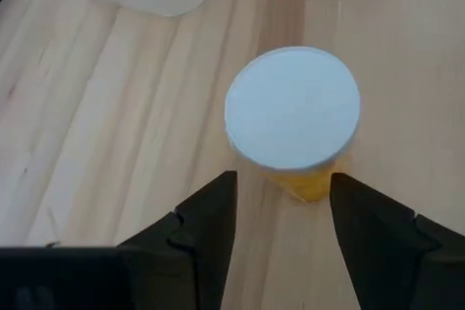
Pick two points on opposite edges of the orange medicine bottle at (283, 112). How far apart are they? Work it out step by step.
Physical size ≈ 4.6 cm
Opposite edges: (228, 89), (351, 142)
Size in pixels = √((351 - 228)² + (142 - 89)²) = 134 px
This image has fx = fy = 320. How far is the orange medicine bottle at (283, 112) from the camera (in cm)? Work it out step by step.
Distance = focal length × physical size / size in pixels = 320 × 4.6 / 134 = 11.0 cm
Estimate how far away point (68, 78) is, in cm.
22.7
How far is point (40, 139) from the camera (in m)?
0.21
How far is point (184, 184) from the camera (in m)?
0.17
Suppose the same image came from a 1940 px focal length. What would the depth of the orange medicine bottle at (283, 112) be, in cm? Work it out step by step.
Distance = focal length × physical size / size in pixels = 1940 × 4.6 / 134 = 66.6 cm
